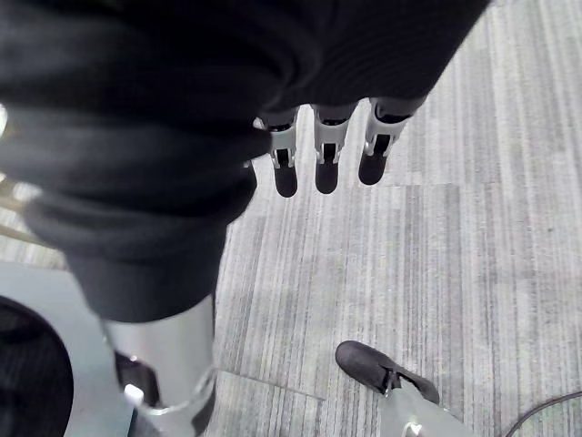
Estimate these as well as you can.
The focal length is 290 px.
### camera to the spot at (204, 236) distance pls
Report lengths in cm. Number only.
6.2

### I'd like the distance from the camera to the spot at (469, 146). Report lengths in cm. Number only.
57.4

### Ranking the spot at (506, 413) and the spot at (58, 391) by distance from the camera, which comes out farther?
spot at (58, 391)

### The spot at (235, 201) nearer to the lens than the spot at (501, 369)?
yes

